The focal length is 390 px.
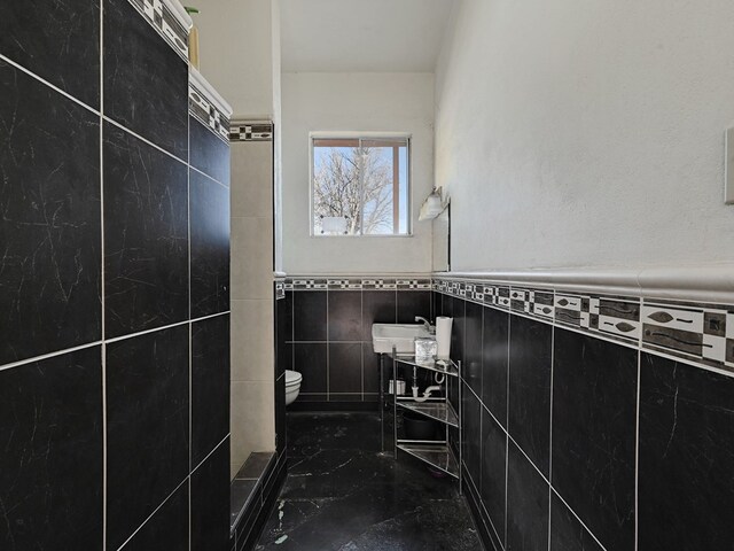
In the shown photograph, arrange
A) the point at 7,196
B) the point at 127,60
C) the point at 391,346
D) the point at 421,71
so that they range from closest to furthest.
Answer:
the point at 7,196, the point at 127,60, the point at 391,346, the point at 421,71

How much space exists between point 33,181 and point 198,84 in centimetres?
66

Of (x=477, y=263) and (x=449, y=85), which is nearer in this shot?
(x=477, y=263)

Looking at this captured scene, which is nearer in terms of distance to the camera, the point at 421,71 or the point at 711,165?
the point at 711,165

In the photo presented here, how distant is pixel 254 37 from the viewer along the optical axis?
209 centimetres

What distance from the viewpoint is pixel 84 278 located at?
2.12 feet

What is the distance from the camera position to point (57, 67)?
0.59m

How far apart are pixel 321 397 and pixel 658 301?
115 inches

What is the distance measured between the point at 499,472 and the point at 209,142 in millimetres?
1528

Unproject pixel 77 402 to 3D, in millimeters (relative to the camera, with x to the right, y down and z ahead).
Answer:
(-475, 208, 632)

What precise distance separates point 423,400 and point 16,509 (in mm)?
2167

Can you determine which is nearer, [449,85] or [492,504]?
[492,504]

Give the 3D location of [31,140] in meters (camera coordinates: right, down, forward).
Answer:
(-0.47, -0.19, 0.54)

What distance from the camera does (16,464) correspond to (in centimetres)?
53

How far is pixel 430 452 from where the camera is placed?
7.64ft

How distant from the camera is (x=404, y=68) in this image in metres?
3.16

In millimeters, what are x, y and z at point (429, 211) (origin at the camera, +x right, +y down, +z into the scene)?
(451, -460, 2781)

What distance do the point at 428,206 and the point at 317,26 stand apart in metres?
1.44

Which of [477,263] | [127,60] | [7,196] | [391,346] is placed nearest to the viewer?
[7,196]

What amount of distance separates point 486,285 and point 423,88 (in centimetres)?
226

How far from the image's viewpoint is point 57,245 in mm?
589

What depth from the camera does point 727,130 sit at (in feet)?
1.80

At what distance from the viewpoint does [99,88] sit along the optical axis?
0.68 m
